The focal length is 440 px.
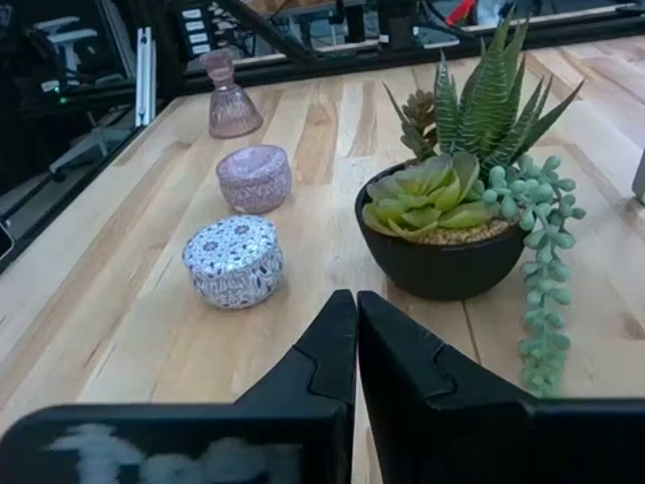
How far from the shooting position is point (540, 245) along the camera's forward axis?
224 mm

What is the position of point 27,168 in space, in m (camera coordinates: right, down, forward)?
(-1.683, -0.418, 2.476)

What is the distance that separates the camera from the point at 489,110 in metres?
0.242

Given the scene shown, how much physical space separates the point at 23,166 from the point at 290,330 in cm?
279.3

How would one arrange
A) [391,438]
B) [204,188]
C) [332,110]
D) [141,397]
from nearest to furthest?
[391,438] < [141,397] < [204,188] < [332,110]

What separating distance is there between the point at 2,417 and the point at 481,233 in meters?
0.280

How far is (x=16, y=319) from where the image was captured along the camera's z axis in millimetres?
312

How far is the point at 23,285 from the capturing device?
343 millimetres

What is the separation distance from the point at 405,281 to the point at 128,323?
18.4 centimetres

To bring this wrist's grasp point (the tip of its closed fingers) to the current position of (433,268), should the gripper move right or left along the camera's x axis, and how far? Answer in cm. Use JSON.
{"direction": "right", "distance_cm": 4.7}

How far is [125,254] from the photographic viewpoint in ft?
1.177

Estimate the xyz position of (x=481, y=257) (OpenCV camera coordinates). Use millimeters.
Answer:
(80, 8, 221)

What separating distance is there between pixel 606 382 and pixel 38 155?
2.992m

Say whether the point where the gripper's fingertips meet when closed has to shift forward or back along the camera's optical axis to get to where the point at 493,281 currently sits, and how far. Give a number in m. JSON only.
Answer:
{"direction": "forward", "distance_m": 0.133}

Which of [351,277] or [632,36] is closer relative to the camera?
[351,277]

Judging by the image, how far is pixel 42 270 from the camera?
1.169 feet

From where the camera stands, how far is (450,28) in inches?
25.02

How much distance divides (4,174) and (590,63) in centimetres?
275.4

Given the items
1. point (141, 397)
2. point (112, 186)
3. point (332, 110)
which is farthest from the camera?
point (332, 110)

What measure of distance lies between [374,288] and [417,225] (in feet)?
0.244

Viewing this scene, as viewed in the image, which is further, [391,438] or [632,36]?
[632,36]

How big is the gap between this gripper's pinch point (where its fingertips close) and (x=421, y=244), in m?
0.120

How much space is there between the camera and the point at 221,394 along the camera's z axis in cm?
23.6

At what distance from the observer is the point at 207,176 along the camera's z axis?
45.2 cm

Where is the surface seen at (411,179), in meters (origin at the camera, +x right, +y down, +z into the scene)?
(0.048, -0.034, 0.235)

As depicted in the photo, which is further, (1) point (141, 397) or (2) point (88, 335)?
(2) point (88, 335)

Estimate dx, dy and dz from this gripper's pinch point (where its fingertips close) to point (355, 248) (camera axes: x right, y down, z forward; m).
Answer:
(0.014, -0.014, 0.211)
